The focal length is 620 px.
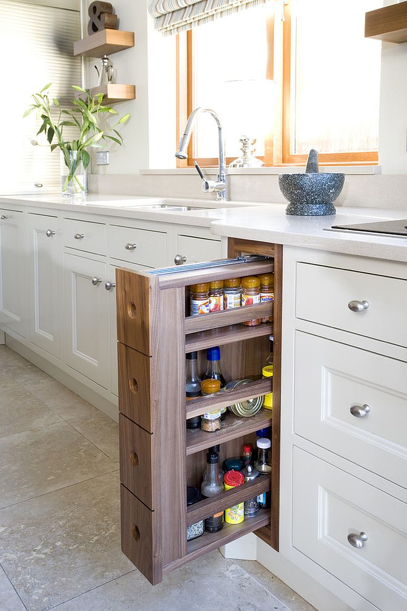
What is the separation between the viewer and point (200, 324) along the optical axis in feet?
4.09

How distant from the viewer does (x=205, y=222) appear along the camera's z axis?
180 cm

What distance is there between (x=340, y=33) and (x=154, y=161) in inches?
46.0

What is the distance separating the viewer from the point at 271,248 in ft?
4.58

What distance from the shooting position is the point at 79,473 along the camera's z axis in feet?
6.78

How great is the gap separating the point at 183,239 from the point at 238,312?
0.68 m

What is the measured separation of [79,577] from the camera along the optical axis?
153cm

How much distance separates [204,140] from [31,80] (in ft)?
3.92

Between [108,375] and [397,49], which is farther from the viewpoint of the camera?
[108,375]

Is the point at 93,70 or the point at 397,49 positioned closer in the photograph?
the point at 397,49

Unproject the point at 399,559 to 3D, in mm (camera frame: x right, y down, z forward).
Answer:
(369, 479, 1161)

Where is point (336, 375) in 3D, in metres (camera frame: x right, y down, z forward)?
(0.27, 0.14, 1.25)

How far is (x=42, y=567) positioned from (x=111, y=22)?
8.84 ft

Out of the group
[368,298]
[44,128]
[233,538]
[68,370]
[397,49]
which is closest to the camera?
[368,298]

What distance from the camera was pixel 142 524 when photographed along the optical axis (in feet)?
4.05

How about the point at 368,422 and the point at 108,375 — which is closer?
the point at 368,422

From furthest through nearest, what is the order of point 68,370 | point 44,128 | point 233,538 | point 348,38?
point 44,128 → point 68,370 → point 348,38 → point 233,538

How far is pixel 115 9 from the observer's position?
328cm

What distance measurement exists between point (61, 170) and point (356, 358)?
9.75 feet

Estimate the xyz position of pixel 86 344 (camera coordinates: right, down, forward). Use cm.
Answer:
(-49, 16, 260)

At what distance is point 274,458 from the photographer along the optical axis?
4.75 feet

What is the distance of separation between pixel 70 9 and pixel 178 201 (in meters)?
1.63

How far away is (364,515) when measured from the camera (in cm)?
122
